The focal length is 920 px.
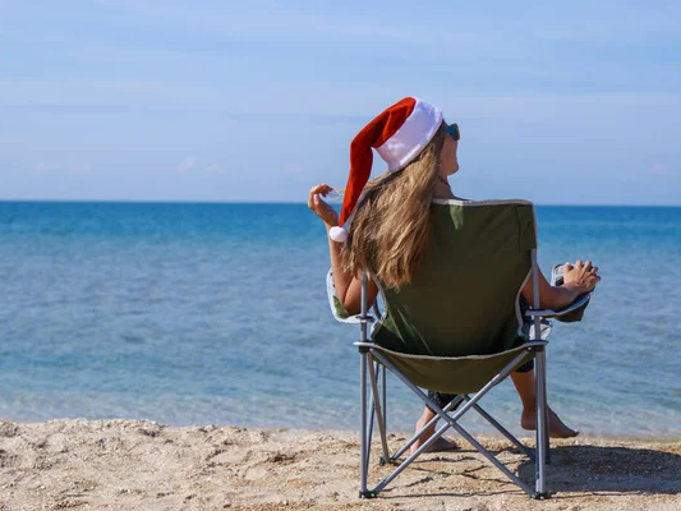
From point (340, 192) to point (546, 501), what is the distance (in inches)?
50.9

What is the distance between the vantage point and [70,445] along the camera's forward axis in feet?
13.9

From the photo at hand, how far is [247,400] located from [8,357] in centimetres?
265

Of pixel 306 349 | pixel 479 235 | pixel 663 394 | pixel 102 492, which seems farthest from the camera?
pixel 306 349

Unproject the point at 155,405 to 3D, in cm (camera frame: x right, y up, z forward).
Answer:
(-122, -99, 607)

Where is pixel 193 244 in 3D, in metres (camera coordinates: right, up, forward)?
(-4.58, 0.34, 28.79)

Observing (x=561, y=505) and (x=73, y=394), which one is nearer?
(x=561, y=505)

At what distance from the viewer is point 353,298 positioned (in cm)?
338

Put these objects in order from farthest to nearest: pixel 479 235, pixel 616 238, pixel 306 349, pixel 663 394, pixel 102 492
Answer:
1. pixel 616 238
2. pixel 306 349
3. pixel 663 394
4. pixel 102 492
5. pixel 479 235

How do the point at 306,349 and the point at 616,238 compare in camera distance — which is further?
the point at 616,238

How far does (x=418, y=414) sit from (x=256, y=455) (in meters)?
1.80

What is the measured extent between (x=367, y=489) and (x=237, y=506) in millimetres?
464

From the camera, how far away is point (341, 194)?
3.34 meters

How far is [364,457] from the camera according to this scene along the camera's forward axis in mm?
3224

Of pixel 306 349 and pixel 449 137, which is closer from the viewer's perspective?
pixel 449 137

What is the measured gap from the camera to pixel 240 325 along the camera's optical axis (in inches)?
384

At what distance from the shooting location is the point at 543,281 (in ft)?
10.5

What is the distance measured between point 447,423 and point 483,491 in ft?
1.15

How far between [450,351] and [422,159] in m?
0.67

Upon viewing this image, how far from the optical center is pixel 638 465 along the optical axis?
12.3 ft

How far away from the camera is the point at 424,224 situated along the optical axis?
297 cm

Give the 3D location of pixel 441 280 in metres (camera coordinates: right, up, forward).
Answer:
(0.34, -0.08, 3.07)

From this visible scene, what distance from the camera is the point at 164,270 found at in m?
18.0
